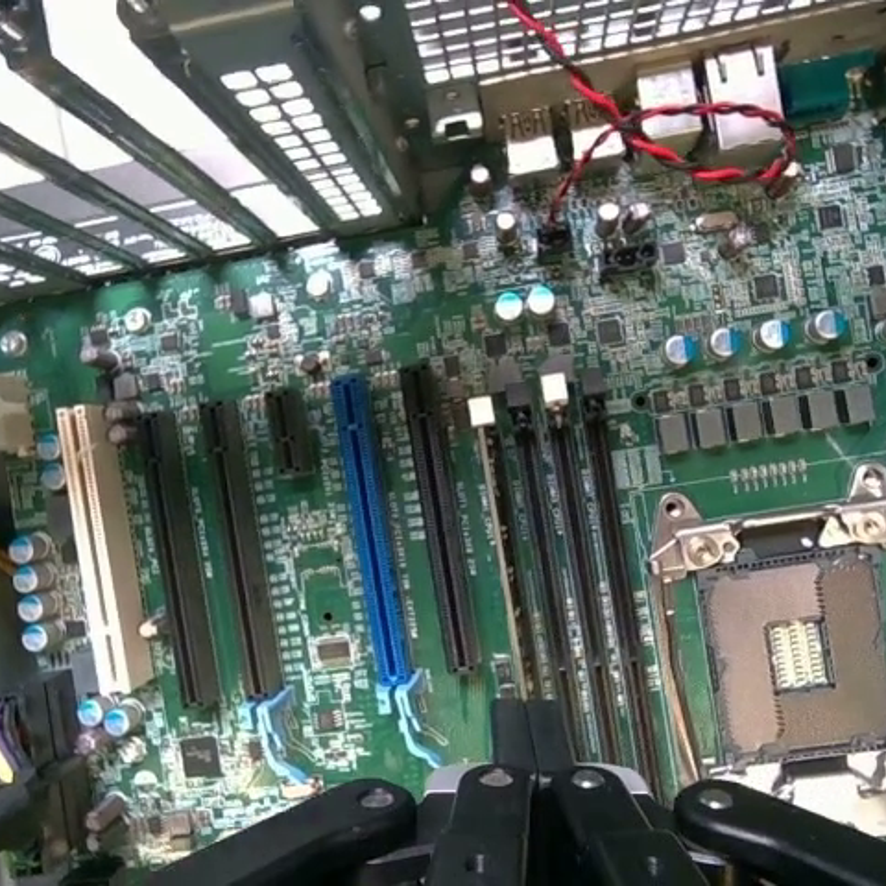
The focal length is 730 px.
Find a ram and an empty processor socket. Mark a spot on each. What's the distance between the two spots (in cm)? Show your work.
Ram: pixel (510, 554), depth ≈ 21.4 cm
Empty processor socket: pixel (796, 648), depth ≈ 20.9 cm
Gap across the image ≈ 8.7 cm
Depth gap = 21.4 - 20.9 = 0.5 cm
Total distance = √(gap across the image² + depth gap²) = √(8.7² + 0.5²) = 8.7 cm
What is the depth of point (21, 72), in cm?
11.7
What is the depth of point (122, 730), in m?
0.219
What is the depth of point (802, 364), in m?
0.208
